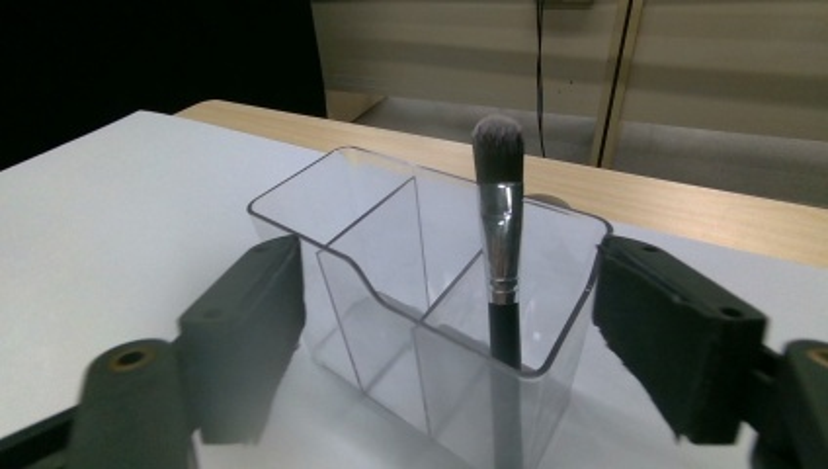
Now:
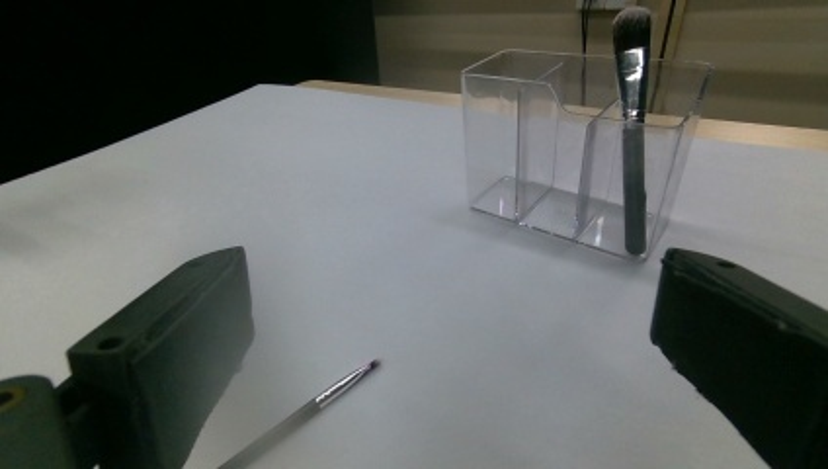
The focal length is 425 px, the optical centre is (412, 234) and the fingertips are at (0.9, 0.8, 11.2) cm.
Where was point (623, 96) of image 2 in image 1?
[489, 254]
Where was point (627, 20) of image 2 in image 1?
[489, 137]
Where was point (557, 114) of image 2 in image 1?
[372, 300]
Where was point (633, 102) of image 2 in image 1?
[500, 268]
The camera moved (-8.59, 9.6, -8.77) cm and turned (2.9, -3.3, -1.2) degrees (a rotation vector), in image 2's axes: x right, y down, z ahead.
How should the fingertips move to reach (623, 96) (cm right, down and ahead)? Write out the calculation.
Same point in image 1: (489, 254)
Lens distortion: small
With the camera's turn undone = (489, 254) rotated by (-2.9, 3.3, 1.2) degrees = (514, 278)
Shift in y = 278 - 96 = 182 px
Pixels from centre = 278 - 234 = 44 px
Depth = (focal length * move down - pixels from centre * move ahead) / shift = (425 * 9.6 - 44 * (-8.77)) / 182 = (4080 - (-385.88)) / 182 = 4465.88 / 182 = 24.5 cm
Right of the camera: about 12.3 cm
Down from the camera: about -8.1 cm
From the fingertips = (right, down, depth) - fingertips = (12.3, -8.1, 24.5) - (0.9, 0.8, 11.2) = (11.4, -8.9, 13.3) cm
Between the fingers? no
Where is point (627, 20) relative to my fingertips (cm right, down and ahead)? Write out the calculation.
Same point in image 1: (489, 137)
Lens distortion: small
With the camera's turn undone = (489, 137) rotated by (-2.9, 3.3, 1.2) degrees = (515, 160)
Shift in y = 160 - 20 = 140 px
Pixels from centre = 160 - 234 = -74 px
Depth = (focal length * move down - pixels from centre * move ahead) / shift = (425 * 9.6 - (-74) * (-8.77)) / 140 = (4080 - 648.98) / 140 = 3431.02 / 140 = 24.5 cm
Right of the camera: about 12.6 cm
Down from the camera: about -12.5 cm
From the fingertips = (right, down, depth) - fingertips = (12.6, -12.5, 24.5) - (0.9, 0.8, 11.2) = (11.7, -13.3, 13.3) cm
Between the fingers? no
